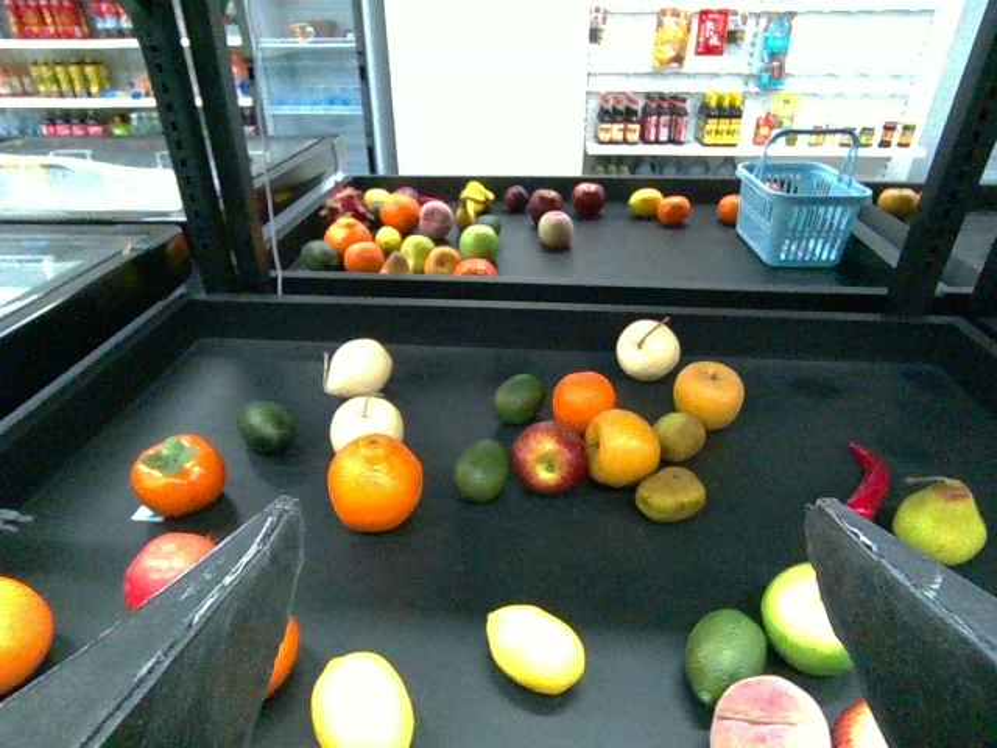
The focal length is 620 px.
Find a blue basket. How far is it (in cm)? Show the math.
Location: (803, 211)
Endpoints: (742, 198), (871, 198)
Size in pixels = 871 - 742 = 129 px
Physical size ≈ 32.7 cm
Depth = focal length × physical size / size in pixels = 620 × 32.7 / 129 = 157.2 cm
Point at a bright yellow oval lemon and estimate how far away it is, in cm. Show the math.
Location: (533, 649)
Endpoints: (486, 622), (582, 675)
Size in pixels = √((582 - 486)² + (675 - 622)²) = 110 px
Physical size ≈ 9.0 cm
Depth = focal length × physical size / size in pixels = 620 × 9.0 / 110 = 50.7 cm
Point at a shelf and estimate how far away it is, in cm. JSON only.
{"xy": [873, 423], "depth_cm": 83.2}
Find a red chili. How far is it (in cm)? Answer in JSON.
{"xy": [868, 479], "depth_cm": 69.9}
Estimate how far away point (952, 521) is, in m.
0.58
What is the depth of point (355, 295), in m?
1.20
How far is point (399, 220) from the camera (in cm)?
172.3
